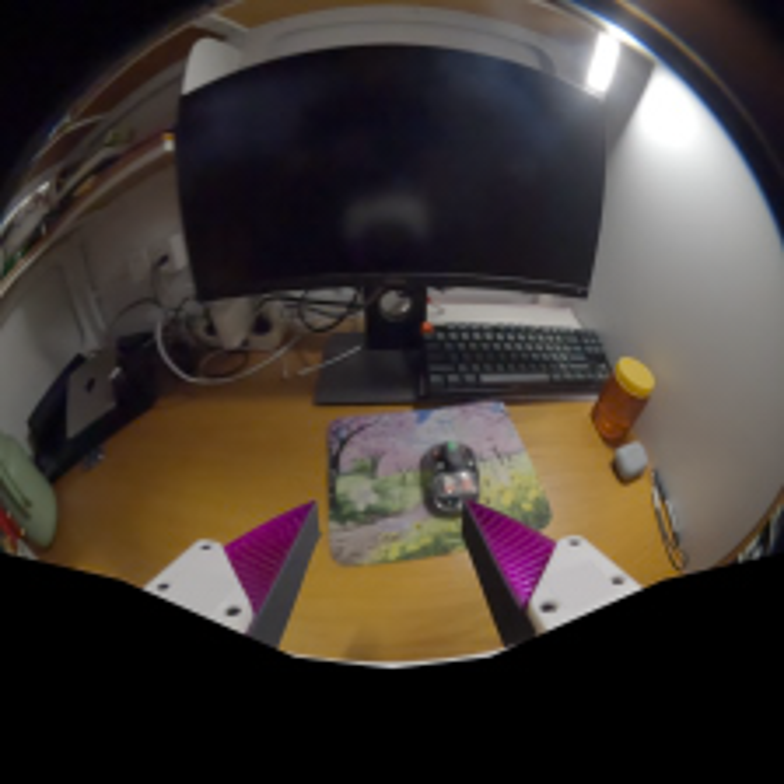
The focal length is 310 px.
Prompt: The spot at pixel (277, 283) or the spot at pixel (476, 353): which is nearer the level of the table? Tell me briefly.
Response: The spot at pixel (476, 353) is lower.

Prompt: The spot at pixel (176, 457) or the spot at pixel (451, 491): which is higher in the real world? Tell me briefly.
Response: The spot at pixel (451, 491) is higher.

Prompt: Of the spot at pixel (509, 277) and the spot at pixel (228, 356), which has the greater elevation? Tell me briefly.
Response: The spot at pixel (509, 277) is higher.

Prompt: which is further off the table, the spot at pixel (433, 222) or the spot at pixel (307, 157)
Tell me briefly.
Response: It's the spot at pixel (307, 157).

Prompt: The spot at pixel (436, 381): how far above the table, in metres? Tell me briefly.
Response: It's 0.050 meters up.

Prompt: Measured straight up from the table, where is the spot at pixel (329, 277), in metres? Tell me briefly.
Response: Its height is 0.195 meters.

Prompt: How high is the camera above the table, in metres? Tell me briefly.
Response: The camera is at 0.336 meters.

